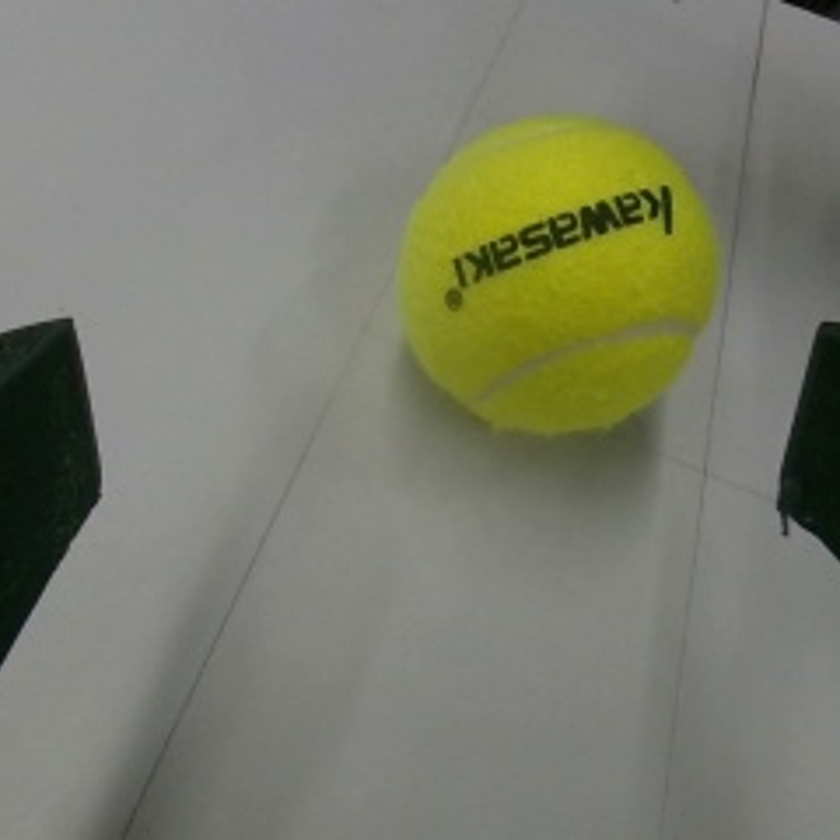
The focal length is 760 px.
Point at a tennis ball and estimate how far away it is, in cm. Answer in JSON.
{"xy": [558, 243], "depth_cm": 13.5}
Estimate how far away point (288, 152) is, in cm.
21.9
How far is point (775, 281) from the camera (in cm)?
23.4
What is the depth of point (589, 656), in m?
0.16
